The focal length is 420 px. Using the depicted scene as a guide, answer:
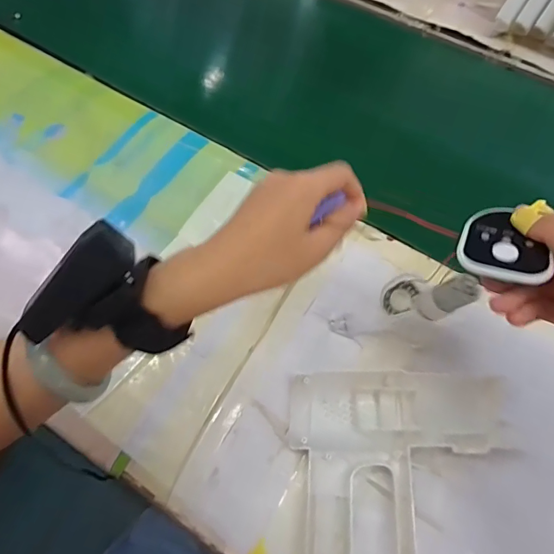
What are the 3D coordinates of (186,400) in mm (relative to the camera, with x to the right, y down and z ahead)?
(-86, 114, 423)

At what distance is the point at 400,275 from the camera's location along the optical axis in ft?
1.488

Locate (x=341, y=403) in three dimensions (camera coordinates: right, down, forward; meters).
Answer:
(0.062, 0.117, 0.424)

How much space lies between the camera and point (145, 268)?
0.274 meters

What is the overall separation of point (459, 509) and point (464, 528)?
14mm

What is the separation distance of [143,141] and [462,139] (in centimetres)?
52.0

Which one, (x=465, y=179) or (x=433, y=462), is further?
(x=465, y=179)

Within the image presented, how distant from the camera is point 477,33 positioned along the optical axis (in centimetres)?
65.2

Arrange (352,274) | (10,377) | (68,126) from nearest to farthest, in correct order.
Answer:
(10,377)
(352,274)
(68,126)

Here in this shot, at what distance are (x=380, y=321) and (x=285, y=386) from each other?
0.383ft

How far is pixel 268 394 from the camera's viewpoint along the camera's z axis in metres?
0.425

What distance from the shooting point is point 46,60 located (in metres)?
0.560

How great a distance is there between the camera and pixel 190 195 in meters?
0.499

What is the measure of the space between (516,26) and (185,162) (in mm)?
604

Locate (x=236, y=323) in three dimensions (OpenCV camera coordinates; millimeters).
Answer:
(-41, 45, 449)

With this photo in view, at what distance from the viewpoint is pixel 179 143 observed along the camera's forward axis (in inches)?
20.60

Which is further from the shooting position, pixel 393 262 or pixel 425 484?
pixel 393 262

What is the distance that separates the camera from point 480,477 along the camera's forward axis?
0.410 meters

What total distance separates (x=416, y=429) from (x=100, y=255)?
321 millimetres

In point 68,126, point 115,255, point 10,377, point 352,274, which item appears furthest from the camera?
point 68,126

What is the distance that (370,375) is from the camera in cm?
41.1

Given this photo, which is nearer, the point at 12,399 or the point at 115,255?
the point at 115,255

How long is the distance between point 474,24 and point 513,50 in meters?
0.099
